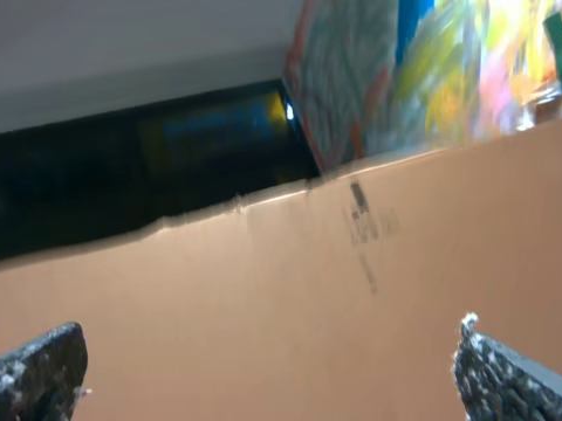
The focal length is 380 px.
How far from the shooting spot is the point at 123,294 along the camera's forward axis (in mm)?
664

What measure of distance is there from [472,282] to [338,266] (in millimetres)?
278

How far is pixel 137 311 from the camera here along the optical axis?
0.658 m

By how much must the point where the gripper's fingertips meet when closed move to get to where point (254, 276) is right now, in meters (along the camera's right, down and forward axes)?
(-0.047, 0.090, 0.617)

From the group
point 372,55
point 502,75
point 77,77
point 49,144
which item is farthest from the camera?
point 49,144

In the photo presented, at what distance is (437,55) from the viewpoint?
139.9cm

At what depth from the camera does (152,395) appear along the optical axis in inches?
24.38

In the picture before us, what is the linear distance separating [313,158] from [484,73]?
1.616m

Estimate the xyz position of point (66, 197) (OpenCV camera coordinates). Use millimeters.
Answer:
(-1409, -89, 2467)

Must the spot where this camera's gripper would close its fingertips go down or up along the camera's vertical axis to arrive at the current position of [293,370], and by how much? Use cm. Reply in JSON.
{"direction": "down", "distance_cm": 24.7}

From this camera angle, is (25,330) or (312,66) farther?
(312,66)

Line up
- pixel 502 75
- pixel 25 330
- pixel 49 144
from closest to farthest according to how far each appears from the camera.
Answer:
pixel 25 330 → pixel 502 75 → pixel 49 144

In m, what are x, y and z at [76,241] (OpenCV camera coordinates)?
(-1.299, 0.197, 2.393)

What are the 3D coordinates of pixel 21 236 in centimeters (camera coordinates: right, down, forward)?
(-162.8, 16.5, 235.0)

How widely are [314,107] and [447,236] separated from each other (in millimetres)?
1923

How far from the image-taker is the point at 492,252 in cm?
79.5

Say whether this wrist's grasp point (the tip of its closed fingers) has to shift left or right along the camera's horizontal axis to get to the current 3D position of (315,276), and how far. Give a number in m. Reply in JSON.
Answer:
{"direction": "right", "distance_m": 0.068}

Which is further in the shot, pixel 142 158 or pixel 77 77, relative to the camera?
pixel 142 158

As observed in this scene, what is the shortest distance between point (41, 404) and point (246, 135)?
9.146 ft

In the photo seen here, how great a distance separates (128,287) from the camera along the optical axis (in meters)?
0.670

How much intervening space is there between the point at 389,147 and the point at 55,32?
1868 mm

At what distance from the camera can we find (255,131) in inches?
110.75

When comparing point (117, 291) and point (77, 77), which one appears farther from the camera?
point (77, 77)

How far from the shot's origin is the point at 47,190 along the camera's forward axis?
2.459 meters

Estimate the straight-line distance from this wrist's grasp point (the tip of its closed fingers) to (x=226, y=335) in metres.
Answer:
0.610

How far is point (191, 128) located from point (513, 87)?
2.108 meters

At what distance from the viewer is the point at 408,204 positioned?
805mm
